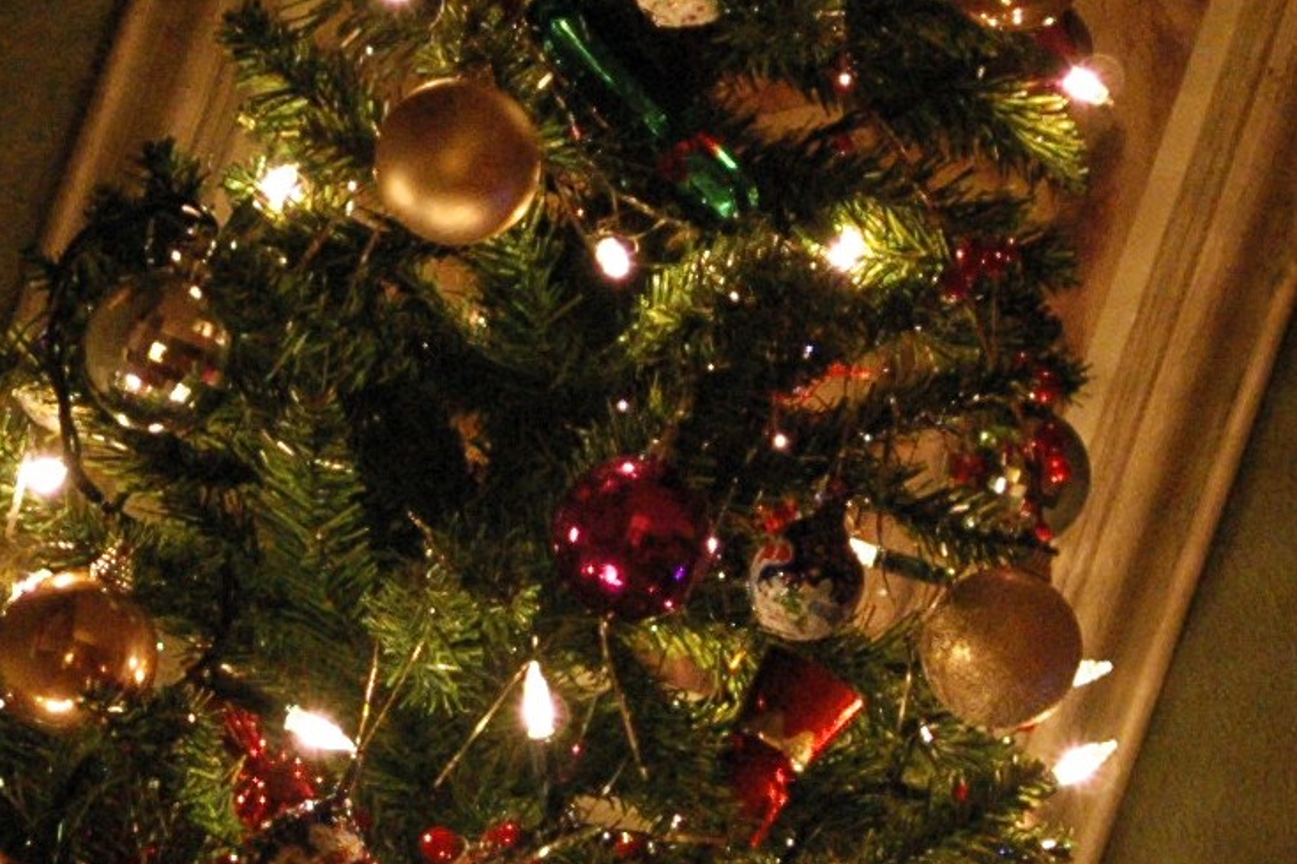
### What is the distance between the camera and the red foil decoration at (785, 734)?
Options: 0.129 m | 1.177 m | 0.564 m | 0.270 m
1.177 m

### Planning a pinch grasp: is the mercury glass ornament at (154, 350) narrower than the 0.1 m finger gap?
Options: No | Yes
Yes

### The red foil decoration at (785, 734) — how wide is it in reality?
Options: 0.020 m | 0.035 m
0.035 m

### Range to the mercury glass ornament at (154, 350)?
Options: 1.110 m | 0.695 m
1.110 m

